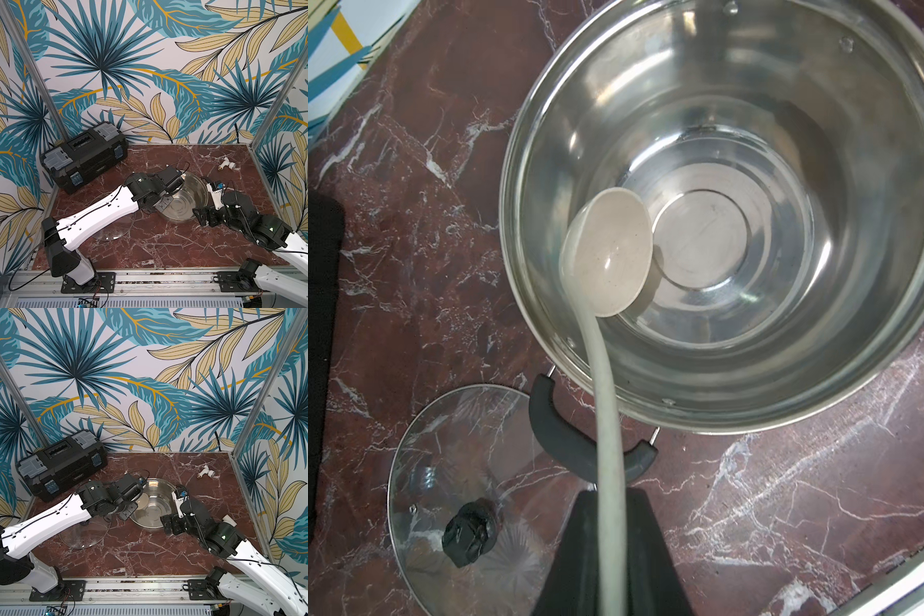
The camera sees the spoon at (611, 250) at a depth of 10.1 in.
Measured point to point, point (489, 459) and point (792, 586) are 11.5 in apart.
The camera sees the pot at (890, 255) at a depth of 8.2 in.
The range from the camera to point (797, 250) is 11.6 in.
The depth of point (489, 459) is 14.0 in.
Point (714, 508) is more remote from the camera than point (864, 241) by 2.8 in.
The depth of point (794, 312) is 11.1 in.
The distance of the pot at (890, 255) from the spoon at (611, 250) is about 6.9 in.
